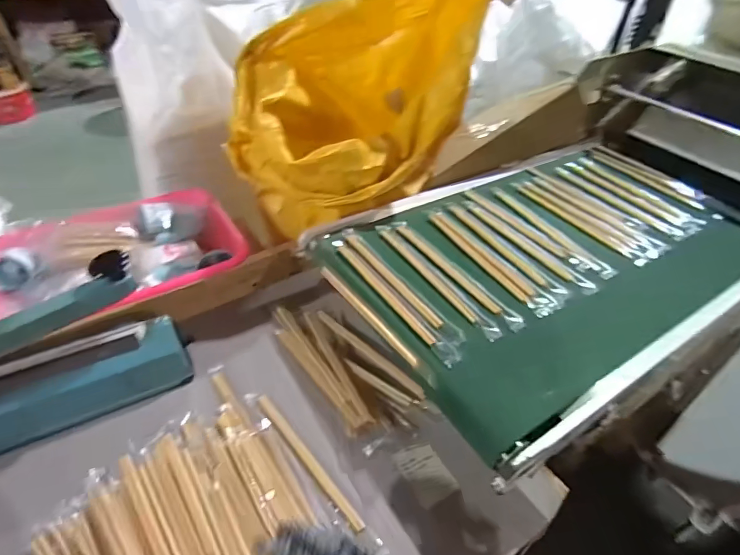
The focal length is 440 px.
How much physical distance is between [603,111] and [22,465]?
107.7 cm

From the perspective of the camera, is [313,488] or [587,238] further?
[587,238]

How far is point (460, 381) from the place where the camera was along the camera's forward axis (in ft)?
1.536

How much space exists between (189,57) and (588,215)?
80.9 centimetres

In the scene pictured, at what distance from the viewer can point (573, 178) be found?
0.797m

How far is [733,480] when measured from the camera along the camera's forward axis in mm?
782

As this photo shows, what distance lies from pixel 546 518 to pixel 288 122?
65.9cm

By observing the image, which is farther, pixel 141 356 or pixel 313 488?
pixel 141 356

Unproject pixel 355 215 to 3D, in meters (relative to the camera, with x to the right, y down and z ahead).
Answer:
(-0.022, -0.096, 0.693)

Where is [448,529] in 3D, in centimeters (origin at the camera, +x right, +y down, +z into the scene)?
(8.3, 26.6, 46.7)

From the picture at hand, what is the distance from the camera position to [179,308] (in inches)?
26.94

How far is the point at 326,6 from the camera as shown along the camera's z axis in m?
0.696

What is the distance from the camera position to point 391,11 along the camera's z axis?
2.440ft

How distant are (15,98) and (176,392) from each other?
2431 millimetres

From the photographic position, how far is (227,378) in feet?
1.945

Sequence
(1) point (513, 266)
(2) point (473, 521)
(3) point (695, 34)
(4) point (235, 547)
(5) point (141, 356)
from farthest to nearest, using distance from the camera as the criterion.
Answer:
1. (3) point (695, 34)
2. (1) point (513, 266)
3. (5) point (141, 356)
4. (2) point (473, 521)
5. (4) point (235, 547)

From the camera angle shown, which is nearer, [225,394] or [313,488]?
[313,488]

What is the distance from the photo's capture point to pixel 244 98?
2.443 feet

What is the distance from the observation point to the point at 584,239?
2.175 ft

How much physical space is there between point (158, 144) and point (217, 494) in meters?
0.759

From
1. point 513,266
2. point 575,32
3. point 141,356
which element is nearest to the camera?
point 141,356

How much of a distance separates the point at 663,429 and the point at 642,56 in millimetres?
753

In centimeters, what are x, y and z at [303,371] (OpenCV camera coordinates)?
(-8.8, 12.5, 58.8)
